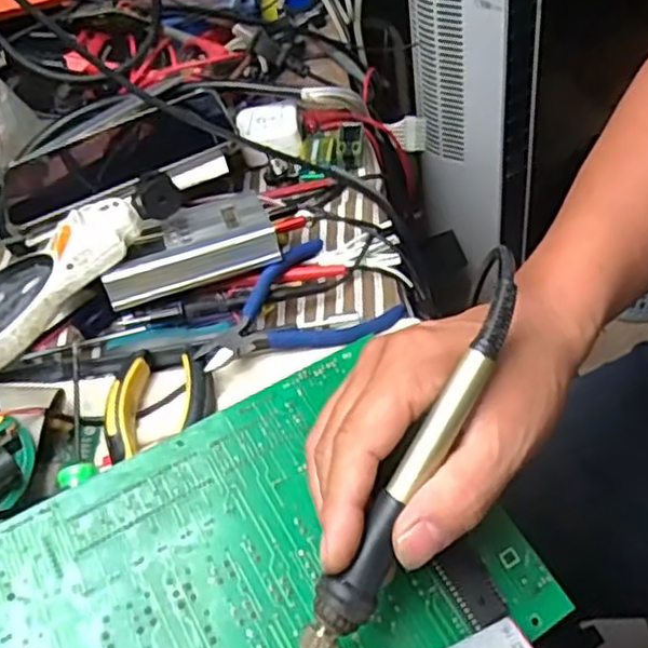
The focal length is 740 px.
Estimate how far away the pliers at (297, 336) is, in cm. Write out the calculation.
Edges: (212, 372), (399, 302)
Actual size parallel to the image plane ≈ 11.8 cm
Apparent size = √((399 − 212)² + (372 − 302)²) = 200 px
Depth = focal length × actual size / apparent size = 740 × 11.8 / 200 = 43.7 cm
